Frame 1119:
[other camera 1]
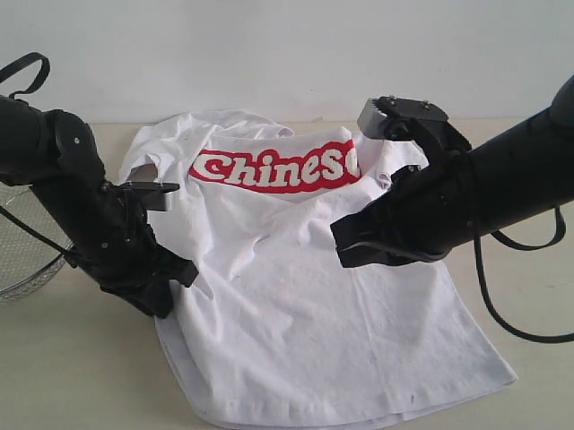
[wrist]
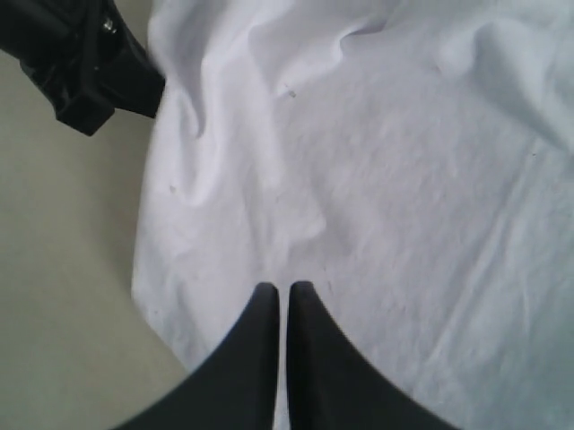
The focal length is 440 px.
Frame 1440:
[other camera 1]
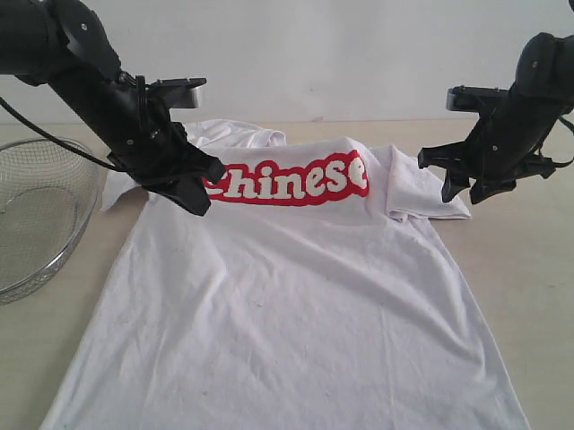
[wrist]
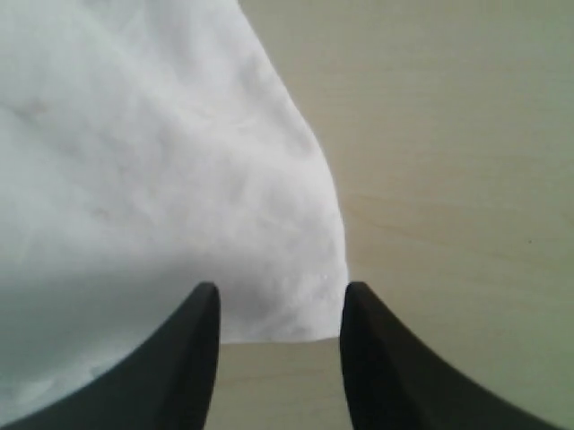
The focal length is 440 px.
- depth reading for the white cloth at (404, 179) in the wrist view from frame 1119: 9.9in
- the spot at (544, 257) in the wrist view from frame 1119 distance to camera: 8.5in
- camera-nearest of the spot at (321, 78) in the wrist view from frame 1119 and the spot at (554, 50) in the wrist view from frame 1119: the spot at (554, 50) in the wrist view from frame 1119
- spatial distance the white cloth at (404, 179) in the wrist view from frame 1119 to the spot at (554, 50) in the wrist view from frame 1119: 4.0in
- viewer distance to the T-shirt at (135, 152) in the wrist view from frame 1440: 6.1in
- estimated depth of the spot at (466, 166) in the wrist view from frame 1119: 9.5in
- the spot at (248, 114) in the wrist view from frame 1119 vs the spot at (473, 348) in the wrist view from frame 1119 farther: the spot at (248, 114) in the wrist view from frame 1119
